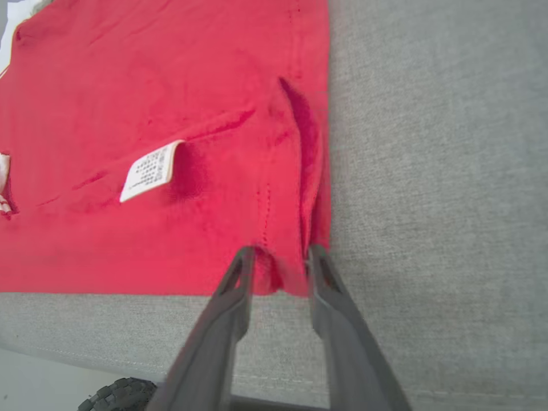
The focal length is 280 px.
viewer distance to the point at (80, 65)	206 mm
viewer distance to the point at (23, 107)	236 mm
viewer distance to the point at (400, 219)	110 mm
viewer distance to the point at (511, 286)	90 mm
